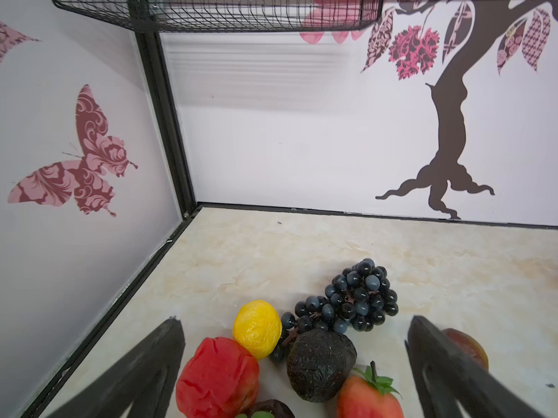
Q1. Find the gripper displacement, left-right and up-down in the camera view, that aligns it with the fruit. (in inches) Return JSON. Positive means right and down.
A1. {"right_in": 1.1, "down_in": 5.8}

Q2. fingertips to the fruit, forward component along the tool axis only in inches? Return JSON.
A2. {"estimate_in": 2.8}

